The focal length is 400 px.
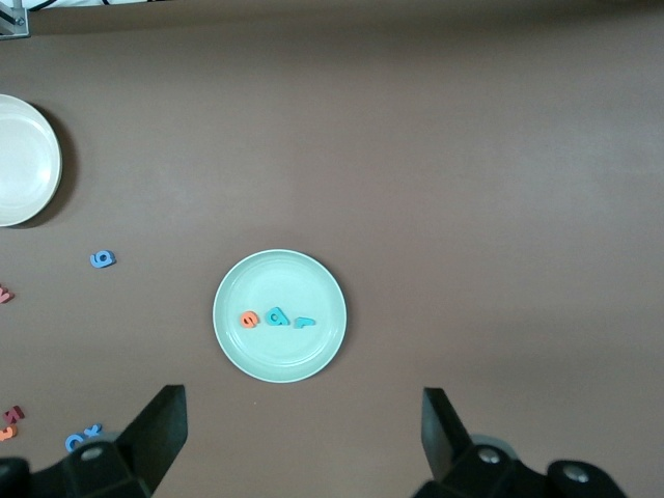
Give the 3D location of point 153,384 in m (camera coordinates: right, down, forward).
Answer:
(-0.288, 0.213, 0.633)

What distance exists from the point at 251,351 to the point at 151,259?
0.211 meters

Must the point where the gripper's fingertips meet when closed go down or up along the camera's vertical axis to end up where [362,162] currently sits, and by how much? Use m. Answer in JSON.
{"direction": "up", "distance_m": 0.192}

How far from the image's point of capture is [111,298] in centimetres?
63.1

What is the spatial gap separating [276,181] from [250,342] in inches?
9.84

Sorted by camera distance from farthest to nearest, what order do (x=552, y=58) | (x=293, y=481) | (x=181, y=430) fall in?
(x=293, y=481) > (x=552, y=58) > (x=181, y=430)

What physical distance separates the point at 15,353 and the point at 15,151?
0.321m

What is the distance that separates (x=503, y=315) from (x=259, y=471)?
0.449 m

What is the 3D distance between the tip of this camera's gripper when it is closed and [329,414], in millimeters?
494

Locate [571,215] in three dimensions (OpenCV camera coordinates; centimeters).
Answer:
(34.8, -5.2, 58.6)

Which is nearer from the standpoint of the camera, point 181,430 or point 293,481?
point 181,430

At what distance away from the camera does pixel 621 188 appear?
0.581m

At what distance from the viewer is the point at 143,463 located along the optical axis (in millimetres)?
116

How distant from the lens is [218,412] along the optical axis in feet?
2.065

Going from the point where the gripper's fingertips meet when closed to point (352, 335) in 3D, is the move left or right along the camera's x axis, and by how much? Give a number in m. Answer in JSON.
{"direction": "right", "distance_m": 0.037}

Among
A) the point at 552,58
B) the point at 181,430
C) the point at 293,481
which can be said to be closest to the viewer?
the point at 181,430

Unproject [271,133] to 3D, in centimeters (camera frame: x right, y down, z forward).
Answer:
(-9.6, -17.7, 60.6)

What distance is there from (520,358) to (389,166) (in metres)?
0.348

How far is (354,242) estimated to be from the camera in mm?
606

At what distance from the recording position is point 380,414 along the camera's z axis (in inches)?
24.16

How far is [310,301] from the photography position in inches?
23.90

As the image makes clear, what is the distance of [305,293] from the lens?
607 millimetres

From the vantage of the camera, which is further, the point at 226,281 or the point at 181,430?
the point at 226,281

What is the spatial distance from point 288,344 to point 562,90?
552mm

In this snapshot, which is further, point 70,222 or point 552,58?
point 70,222

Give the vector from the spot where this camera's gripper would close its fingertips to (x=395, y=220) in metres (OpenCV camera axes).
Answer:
(0.102, -0.105, 0.437)

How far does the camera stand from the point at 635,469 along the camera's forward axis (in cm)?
59.5
